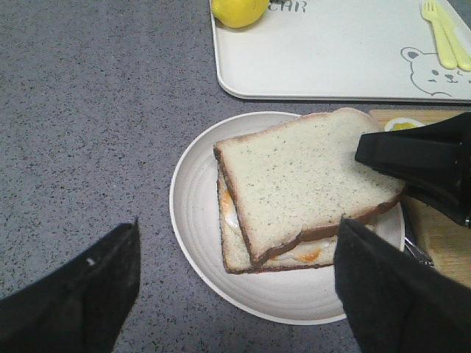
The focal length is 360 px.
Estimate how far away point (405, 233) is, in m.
0.33
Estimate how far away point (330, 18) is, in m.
0.53
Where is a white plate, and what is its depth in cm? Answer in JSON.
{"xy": [298, 297], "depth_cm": 28.2}
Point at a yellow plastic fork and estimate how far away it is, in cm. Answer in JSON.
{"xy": [447, 58], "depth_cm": 48.9}
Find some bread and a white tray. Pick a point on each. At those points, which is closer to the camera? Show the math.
Bread: at (293, 176), depth: about 29.3 cm
White tray: at (362, 49), depth: about 49.0 cm
Depths: 29.3 < 49.0
Closer to the camera: bread
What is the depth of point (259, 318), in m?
0.28
